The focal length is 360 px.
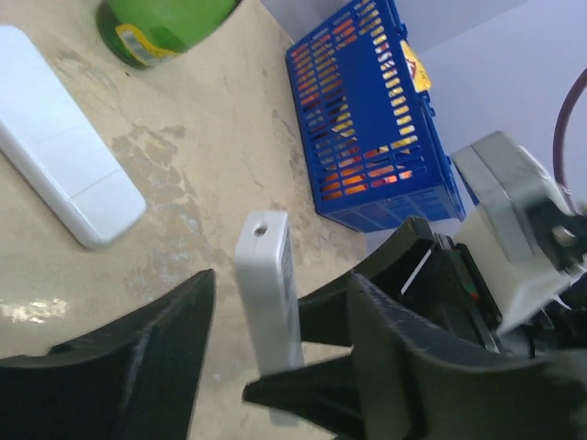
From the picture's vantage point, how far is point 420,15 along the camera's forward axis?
73.6cm

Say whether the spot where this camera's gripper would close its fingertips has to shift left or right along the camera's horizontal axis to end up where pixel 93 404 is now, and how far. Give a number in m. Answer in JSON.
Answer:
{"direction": "left", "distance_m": 0.027}

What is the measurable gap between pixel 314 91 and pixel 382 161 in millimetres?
189

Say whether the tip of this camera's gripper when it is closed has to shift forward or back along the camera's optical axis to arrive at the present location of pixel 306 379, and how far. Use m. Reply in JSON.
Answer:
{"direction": "forward", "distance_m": 0.026}

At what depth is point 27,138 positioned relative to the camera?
19.4cm

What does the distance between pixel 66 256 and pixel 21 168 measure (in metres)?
0.06

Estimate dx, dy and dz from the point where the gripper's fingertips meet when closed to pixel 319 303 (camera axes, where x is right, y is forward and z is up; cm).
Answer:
(2.0, 5.8, -2.2)

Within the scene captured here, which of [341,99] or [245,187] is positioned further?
[341,99]

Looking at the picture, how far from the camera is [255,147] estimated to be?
1.519ft

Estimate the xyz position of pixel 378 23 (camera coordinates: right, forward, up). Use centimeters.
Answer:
(12.5, 55.8, 31.5)

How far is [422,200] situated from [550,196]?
1.447ft

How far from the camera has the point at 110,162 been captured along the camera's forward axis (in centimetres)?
23.7

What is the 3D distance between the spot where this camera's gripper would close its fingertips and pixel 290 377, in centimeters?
6.1

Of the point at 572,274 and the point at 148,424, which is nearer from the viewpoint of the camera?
the point at 148,424

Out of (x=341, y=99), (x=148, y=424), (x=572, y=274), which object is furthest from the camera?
(x=341, y=99)

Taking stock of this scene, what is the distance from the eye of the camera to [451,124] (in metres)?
0.77

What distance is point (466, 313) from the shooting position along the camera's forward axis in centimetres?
15.2

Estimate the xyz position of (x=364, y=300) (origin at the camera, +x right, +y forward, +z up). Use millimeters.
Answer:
(20, 112, -24)

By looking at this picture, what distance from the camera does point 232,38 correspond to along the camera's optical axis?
493 millimetres

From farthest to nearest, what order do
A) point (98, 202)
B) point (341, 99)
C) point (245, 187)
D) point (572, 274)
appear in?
1. point (341, 99)
2. point (245, 187)
3. point (98, 202)
4. point (572, 274)

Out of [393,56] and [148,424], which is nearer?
[148,424]

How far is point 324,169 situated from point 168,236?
0.34 metres

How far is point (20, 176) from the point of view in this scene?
0.20 m

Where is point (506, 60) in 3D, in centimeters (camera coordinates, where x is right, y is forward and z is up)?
(43.9, 74.7, 34.4)

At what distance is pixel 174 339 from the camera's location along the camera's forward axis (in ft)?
0.33

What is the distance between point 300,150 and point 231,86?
176mm
